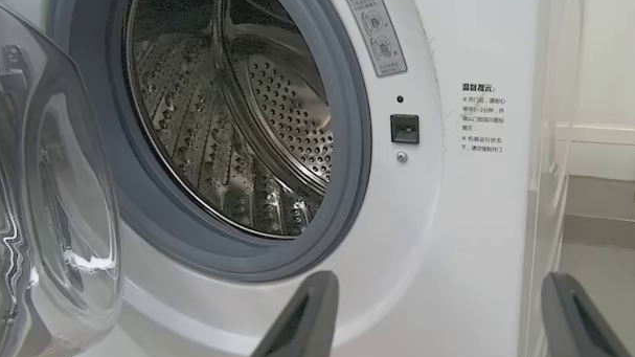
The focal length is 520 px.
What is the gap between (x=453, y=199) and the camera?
0.360 metres

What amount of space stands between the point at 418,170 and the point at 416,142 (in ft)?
0.073

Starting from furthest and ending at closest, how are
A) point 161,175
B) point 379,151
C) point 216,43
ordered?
1. point 216,43
2. point 161,175
3. point 379,151

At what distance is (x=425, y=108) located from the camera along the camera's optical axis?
36.4 centimetres

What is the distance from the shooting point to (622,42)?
1.008 meters

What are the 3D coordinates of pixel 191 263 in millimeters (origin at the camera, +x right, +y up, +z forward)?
(-129, -88, 556)

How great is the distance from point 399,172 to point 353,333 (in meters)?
0.161

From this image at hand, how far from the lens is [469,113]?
1.089 ft

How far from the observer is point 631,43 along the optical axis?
1.001 meters

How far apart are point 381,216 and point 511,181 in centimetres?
12.1

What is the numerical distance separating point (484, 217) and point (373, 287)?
0.135 metres

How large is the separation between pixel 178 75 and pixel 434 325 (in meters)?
0.470

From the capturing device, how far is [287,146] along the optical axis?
81.1 centimetres

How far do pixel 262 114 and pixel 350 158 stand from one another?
423 millimetres

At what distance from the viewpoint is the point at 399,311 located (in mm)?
421

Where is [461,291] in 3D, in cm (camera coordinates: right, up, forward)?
(11.0, -8.9, 38.4)

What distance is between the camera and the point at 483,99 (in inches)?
12.76

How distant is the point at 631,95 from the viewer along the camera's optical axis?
1.031 meters

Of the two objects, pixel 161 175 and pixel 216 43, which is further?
pixel 216 43

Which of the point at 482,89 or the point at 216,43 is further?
the point at 216,43

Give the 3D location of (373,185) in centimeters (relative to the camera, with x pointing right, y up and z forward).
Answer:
(4.4, -0.6, 41.2)

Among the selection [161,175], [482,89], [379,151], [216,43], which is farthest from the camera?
[216,43]
